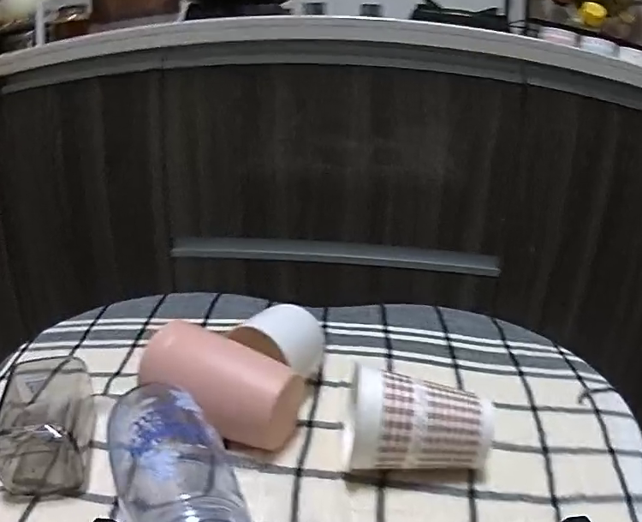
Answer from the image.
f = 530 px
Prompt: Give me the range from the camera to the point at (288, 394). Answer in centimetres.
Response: 34.2cm.

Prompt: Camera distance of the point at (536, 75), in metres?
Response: 0.765m.

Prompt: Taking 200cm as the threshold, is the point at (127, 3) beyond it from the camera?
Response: No.

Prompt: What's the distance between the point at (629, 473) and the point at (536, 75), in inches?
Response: 25.5in.

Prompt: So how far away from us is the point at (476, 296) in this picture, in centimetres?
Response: 90.5cm.

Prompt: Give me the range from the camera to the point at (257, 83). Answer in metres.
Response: 0.821m.

